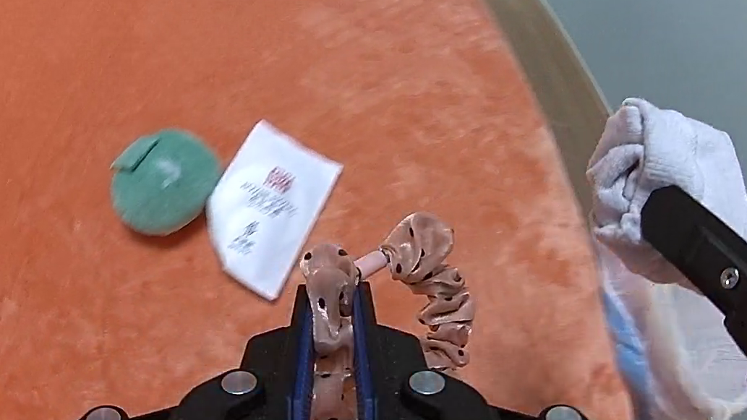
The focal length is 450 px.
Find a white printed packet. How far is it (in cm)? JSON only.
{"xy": [270, 207], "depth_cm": 27.8}
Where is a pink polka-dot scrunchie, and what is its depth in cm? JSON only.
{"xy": [429, 283], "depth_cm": 13.5}
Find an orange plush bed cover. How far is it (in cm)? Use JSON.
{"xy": [79, 37], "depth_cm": 34.8}
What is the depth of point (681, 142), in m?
0.108
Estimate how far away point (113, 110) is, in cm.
31.1
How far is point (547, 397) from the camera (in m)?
0.251
